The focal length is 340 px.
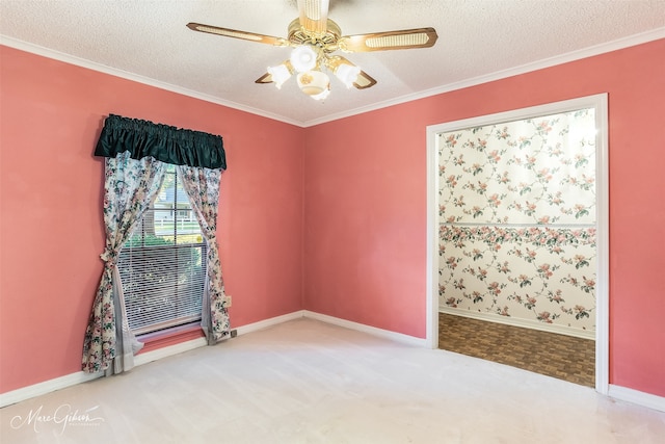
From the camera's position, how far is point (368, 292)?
12.4ft

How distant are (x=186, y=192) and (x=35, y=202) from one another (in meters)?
1.09

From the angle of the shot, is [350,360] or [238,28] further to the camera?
[350,360]

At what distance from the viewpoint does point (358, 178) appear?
3846mm

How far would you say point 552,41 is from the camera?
2.33m

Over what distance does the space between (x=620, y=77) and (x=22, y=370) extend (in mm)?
4601

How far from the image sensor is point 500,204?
13.9 feet

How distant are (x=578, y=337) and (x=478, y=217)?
65.3 inches

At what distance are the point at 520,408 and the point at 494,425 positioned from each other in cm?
32

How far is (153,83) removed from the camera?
3000 mm

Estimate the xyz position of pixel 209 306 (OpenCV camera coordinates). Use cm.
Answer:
(-120, 82, 334)

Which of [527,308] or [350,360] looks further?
[527,308]

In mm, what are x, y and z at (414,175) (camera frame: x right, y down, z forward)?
(811, -465, 3408)

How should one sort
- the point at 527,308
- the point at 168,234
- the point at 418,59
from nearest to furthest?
the point at 418,59 < the point at 168,234 < the point at 527,308

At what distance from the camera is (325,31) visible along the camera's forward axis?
172 centimetres

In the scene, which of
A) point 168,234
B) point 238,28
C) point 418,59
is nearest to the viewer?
point 238,28

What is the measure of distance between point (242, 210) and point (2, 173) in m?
1.89

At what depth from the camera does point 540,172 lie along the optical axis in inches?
154

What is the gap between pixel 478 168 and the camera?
437cm

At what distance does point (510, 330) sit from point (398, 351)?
1553mm

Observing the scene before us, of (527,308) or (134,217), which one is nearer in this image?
(134,217)

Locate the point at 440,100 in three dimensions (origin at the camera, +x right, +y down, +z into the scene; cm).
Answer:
(101, -114, 322)

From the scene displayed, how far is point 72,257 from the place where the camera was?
8.45 feet
